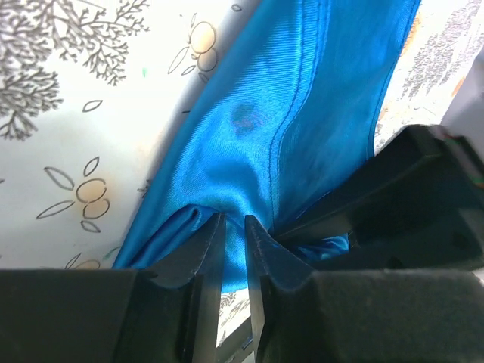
how far is the blue cloth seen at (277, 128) in front of gripper along the direction its pointing
Reply in plain English.
About 3.6 cm along the axis.
Please say if the blue cloth is on the left or right of the tool. Reply in plain English.
Confirmed: right.
